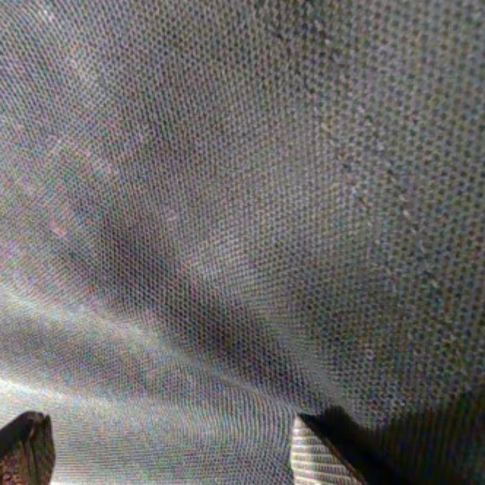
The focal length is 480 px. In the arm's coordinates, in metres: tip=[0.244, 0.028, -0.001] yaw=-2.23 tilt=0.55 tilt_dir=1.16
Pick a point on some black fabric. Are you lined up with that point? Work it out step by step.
Black fabric: at (203, 218)
Spot straight below the gripper: (203, 395)
Error right in the picture ≈ -0.002 m
Error up in the picture ≈ 0.043 m
Picture right, in the arm's axes = (cos(yaw), sin(yaw)) = (cos(-2.23), sin(-2.23)) = (-0.612, -0.790)
Picture up, in the arm's axes = (-sin(yaw), cos(yaw)) = (0.790, -0.612)
Move = error right · picture right + error up · picture up = -0.002 · (-0.612, -0.790) + 0.043 · (0.790, -0.612) = (0.035, -0.025) m
New position = tip + move = (0.244, 0.028) + (0.035, -0.025) = (0.279, 0.003) m
Distance to move = √(0.035² + (-0.025)²) = 0.043 m
Lined up (within 0.02 m)? 0.043 ≥ 0.02, so no
